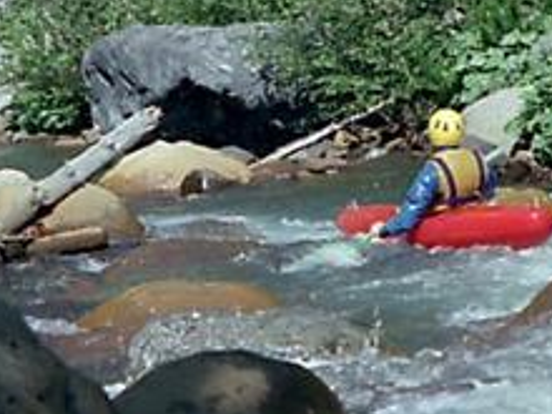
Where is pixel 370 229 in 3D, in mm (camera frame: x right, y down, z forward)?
(585, 141, 11730)

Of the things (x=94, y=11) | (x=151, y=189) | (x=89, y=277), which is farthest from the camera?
(x=94, y=11)

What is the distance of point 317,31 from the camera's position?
56.2 feet

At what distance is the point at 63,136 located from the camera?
68.6 ft

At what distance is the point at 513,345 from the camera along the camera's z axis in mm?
8097

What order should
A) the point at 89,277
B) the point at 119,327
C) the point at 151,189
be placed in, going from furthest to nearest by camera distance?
the point at 151,189
the point at 89,277
the point at 119,327

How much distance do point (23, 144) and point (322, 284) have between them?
10.7 m

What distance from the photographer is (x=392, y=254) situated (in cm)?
1108

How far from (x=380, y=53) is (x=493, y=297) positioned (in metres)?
7.43

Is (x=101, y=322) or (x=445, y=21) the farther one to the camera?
(x=445, y=21)

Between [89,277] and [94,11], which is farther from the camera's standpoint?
[94,11]

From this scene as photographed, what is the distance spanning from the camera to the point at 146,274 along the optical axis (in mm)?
10737

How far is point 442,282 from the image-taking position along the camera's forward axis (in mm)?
10142

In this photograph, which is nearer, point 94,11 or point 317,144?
point 317,144

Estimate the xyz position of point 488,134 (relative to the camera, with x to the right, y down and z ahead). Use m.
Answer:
(1.72, -0.59, 15.33)

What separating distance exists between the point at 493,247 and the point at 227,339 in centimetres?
334

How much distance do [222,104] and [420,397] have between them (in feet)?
35.1

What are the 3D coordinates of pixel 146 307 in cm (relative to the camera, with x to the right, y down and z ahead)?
(-62, 48, 901)

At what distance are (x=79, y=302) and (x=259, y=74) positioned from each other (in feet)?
26.0

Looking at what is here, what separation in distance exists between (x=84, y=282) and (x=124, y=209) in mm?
1970

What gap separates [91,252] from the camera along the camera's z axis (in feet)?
37.8

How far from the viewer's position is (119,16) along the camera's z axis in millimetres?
21105

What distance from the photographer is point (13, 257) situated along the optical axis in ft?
36.7
